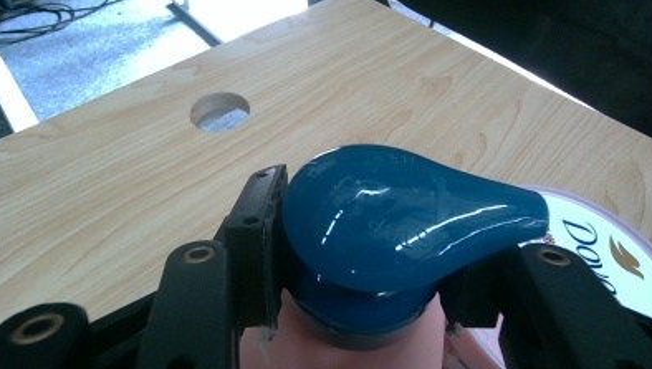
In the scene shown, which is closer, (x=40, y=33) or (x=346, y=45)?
(x=346, y=45)

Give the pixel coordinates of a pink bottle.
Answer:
[343, 358]

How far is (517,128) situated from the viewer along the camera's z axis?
0.305 metres

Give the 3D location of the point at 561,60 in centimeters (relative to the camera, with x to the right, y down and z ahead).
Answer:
(67.4, -35.5, 102.9)

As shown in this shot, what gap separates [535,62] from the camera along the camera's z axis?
1.085m

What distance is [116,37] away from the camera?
1450 mm

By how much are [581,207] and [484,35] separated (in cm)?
118.5

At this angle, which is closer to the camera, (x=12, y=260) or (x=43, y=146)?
(x=12, y=260)

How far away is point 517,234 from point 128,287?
210mm

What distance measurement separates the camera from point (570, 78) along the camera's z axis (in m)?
1.035

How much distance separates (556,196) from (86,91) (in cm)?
146.3

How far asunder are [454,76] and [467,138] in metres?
0.082

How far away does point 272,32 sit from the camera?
379 millimetres

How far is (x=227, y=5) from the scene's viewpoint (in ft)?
5.224

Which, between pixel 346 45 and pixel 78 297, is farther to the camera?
pixel 346 45

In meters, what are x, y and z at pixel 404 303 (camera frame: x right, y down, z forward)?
(0.018, 0.028, 0.083)

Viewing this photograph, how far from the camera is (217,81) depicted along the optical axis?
12.83 inches

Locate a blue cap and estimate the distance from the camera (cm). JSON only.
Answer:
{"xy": [393, 225], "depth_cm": 7.5}

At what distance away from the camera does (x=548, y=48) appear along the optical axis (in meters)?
1.041
